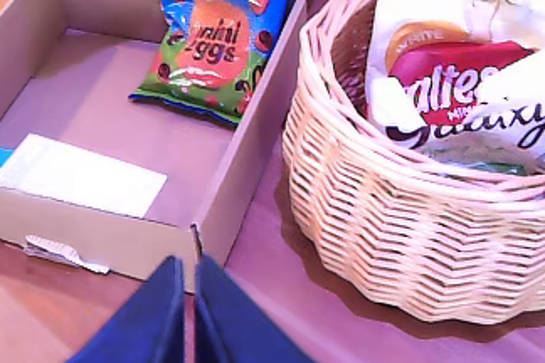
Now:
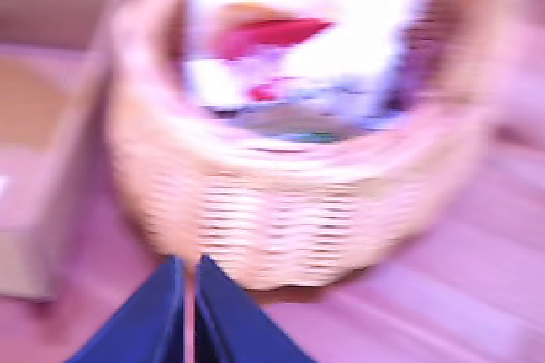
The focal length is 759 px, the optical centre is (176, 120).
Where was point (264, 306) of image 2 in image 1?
[427, 336]
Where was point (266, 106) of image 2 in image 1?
[450, 131]
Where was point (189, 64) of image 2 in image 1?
[370, 82]
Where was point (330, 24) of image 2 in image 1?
[522, 50]
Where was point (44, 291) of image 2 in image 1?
hidden
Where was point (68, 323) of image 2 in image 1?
hidden
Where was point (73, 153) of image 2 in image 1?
[242, 160]
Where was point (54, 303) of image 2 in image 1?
hidden
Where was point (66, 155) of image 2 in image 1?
[237, 161]
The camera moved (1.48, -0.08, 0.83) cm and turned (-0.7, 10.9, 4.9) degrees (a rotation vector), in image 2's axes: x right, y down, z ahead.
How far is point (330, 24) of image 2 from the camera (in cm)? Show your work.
Match in image 1: (522, 50)
Lens distortion: small
Without the rotation = (522, 50) rotated by (0.7, -10.9, -4.9) degrees = (353, 24)
Disparity in x = 353 - 330 = 23 px
Pixels from centre = 353 - 176 = 177 px
Depth = (focal length * move right - pixels from centre * move ahead) / disparity = (759 * 1.48 - 177 * 0.83) / 23 = (1123.32 - 146.91) / 23 = 976.41 / 23 = 42.5 cm
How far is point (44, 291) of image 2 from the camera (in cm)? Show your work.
Match in image 1: hidden, so can't triangulate
Depth ≈ 41.0 cm
